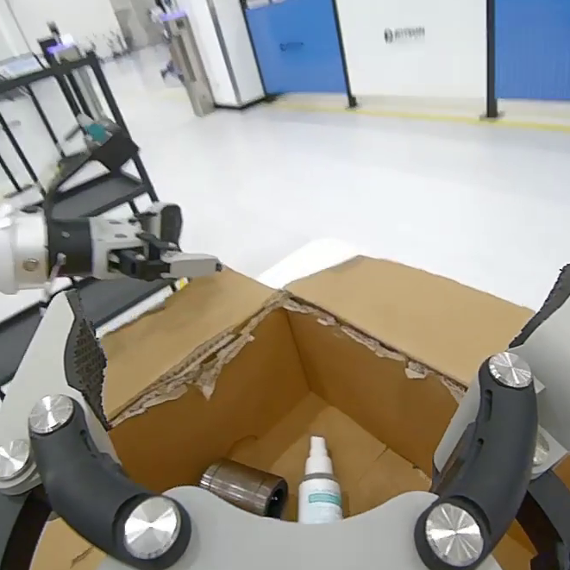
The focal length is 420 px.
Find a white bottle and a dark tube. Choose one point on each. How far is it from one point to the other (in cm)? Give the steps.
White bottle: pixel (319, 489), depth ~ 36.0 cm
Dark tube: pixel (244, 486), depth ~ 36.9 cm
Gap across the image ~ 6.6 cm
Depth gap = 36.9 - 36.0 = 0.9 cm
Distance = sqrt(gap across the image**2 + depth gap**2) = sqrt(6.6**2 + 0.9**2) = 6.7 cm
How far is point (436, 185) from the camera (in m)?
2.313
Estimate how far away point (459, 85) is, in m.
3.078
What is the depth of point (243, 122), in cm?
430.4
